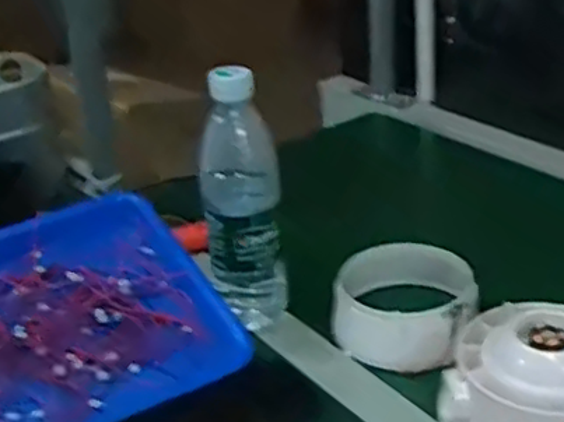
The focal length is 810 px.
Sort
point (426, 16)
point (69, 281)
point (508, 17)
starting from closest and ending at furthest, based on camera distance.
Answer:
1. point (69, 281)
2. point (426, 16)
3. point (508, 17)

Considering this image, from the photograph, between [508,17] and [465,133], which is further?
[508,17]

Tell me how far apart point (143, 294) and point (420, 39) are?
58.3 cm

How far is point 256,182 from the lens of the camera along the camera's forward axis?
0.668 metres

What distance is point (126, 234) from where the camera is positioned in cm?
76.0

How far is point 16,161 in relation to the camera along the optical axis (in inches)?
37.04

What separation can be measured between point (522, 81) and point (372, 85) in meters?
0.300

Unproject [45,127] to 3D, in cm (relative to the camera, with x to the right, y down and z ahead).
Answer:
(-27.2, -9.6, 94.0)

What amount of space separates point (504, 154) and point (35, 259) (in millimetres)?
690

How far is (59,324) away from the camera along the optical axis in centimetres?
68.6

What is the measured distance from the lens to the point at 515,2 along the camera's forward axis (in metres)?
1.260

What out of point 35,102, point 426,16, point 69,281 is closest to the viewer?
point 69,281

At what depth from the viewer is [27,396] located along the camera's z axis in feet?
2.097

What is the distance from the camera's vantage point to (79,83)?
930mm

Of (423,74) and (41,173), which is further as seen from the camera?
(423,74)

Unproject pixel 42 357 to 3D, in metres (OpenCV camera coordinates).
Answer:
(-0.191, 0.117, 0.655)

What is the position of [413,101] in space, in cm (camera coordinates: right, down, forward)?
(19.1, -15.9, 116.8)

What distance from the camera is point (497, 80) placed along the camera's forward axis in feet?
4.369

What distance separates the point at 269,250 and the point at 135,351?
137 millimetres

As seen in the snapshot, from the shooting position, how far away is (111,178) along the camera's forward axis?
0.992 m

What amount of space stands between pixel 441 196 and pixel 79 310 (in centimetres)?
66.6

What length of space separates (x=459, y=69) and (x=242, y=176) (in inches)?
31.31

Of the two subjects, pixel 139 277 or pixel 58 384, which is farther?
pixel 139 277
